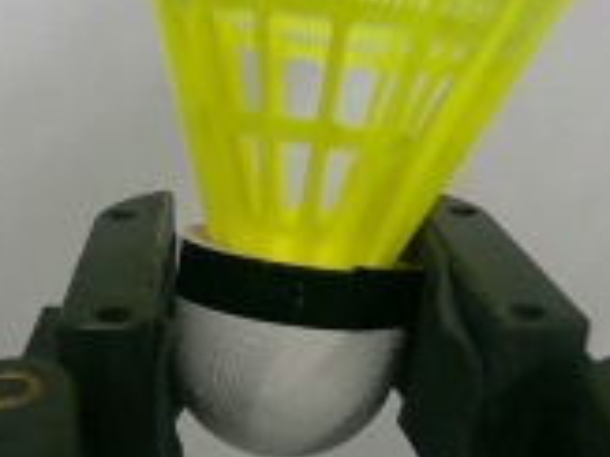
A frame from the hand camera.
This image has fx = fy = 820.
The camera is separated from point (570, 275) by 188 mm.
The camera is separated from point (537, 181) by 194 mm.
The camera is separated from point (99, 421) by 77 mm.
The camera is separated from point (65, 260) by 177 mm.
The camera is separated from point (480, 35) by 82 mm.
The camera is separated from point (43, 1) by 193 mm.
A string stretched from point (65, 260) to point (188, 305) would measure 91 mm.
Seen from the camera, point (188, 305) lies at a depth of 95 mm.
